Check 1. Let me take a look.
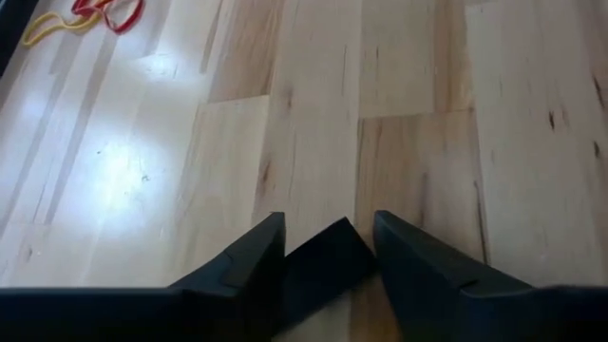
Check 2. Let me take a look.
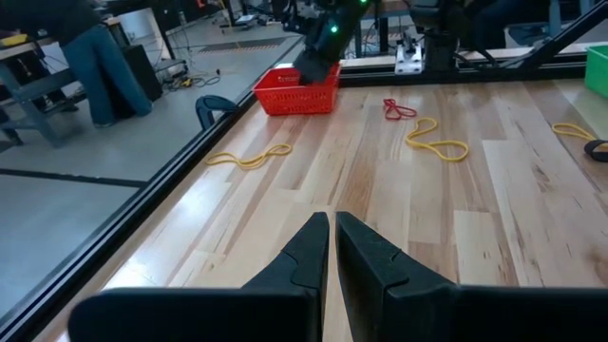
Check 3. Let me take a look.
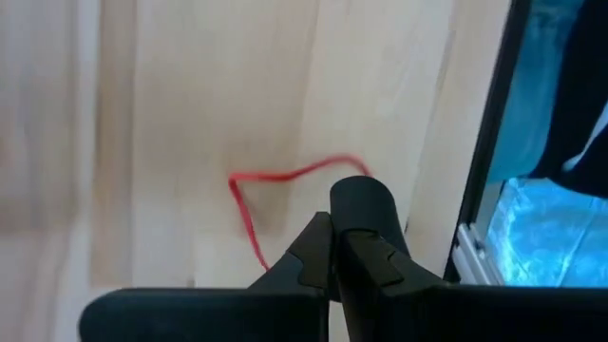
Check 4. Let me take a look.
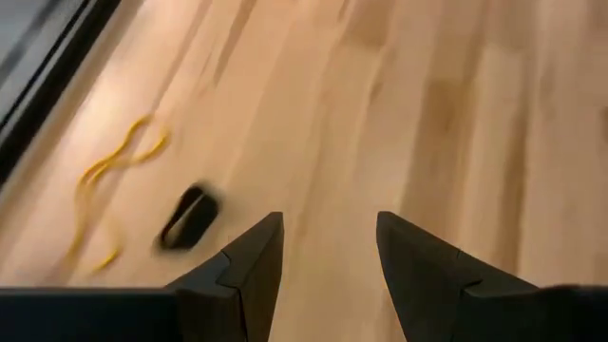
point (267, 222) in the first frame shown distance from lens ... 9.5 cm.
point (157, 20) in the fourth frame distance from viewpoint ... 30.7 cm.
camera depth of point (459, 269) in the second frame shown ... 26.6 cm.
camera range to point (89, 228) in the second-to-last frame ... 12.6 cm.
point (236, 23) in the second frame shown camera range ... 603.9 cm.
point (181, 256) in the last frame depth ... 22.8 cm.
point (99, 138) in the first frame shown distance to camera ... 18.8 cm.
